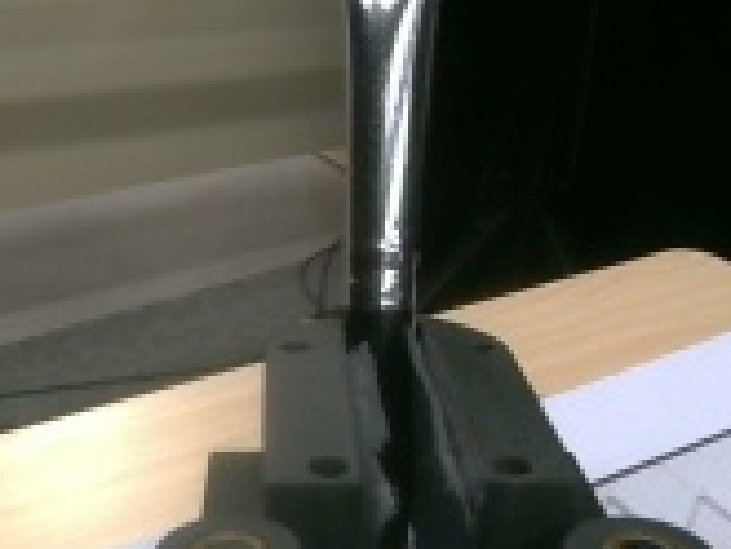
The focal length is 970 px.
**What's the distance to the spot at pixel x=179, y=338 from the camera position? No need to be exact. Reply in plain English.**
I'd say 1.7 metres.

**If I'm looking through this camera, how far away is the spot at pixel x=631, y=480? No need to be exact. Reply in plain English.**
0.2 metres.

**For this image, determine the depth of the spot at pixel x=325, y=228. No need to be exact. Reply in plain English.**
Approximately 2.1 metres.

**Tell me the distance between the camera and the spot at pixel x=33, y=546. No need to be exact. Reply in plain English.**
The camera is 0.3 metres from the spot at pixel x=33, y=546.

